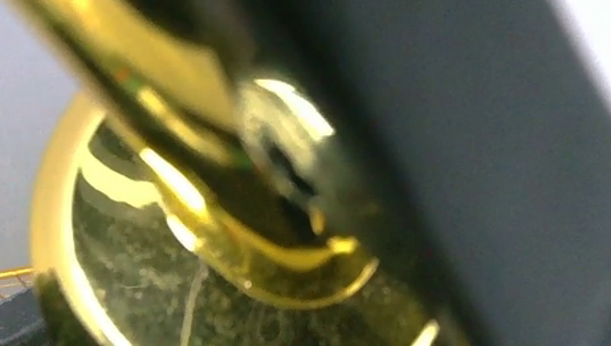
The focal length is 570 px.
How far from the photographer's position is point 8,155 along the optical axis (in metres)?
0.353

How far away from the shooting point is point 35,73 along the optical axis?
335 mm

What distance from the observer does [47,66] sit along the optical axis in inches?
13.42

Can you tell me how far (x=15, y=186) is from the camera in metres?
0.372

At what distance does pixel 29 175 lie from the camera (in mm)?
378

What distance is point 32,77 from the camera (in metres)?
0.335
